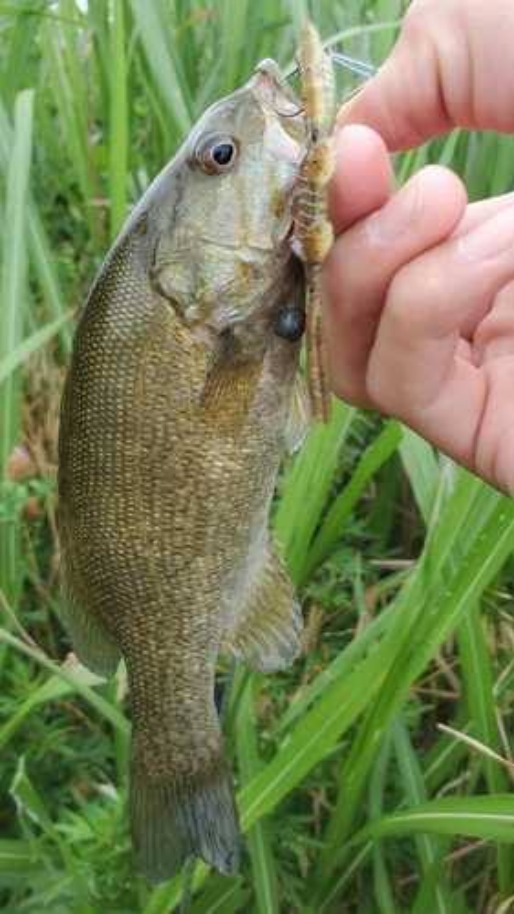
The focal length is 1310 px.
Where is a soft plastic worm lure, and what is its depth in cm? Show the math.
Pixel: (315, 205)
Opposite edges: (308, 22), (319, 421)
Size in pixels = sqrt((319 - 308)**2 + (421 - 22)**2) = 399 px
Physical size ~ 8.8 cm
Depth = focal length * physical size / size in pixels = 1310 * 8.8 / 399 = 28.9 cm
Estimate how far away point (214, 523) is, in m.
0.344
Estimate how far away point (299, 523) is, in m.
0.412
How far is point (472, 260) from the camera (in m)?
0.298
